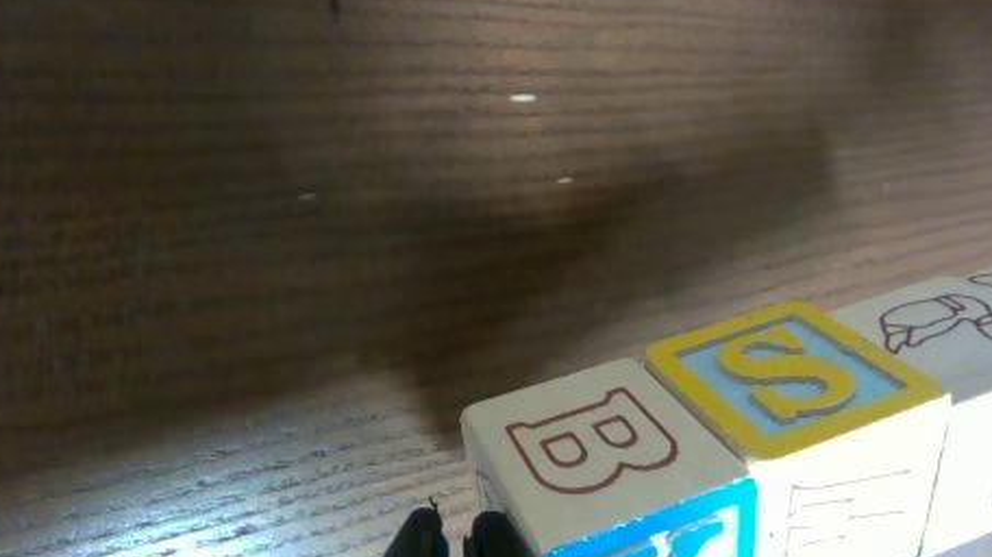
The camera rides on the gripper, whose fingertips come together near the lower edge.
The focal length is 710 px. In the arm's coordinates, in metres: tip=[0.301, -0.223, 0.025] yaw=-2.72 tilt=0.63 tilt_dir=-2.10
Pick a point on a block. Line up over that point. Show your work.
Block: pixel (621, 490)
Where the gripper would land: (357, 471)
Error right in the image ≈ 0.013 m
Error up in the image ≈ 0.012 m (measured in the arm's xy plane; from this camera angle, the point appears below the landing spot)
Image right, in the arm's axes = (cos(yaw), sin(yaw)) = (cos(-2.72), sin(-2.72)) = (-0.912, -0.409)
Image up, in the arm's axes = (-sin(yaw), cos(yaw)) = (0.409, -0.912)
Move = error right · image right + error up · image up = 0.013 · (-0.912, -0.409) + 0.012 · (0.409, -0.912) = (-0.007, -0.016) m
Goal = tip + move = (0.301, -0.223) + (-0.007, -0.016) = (0.294, -0.239) m
Distance to move = √((-0.007)² + (-0.016)²) = 0.017 m
Lined up before moving (within 0.02 m)? 0.017 < 0.02, so yes
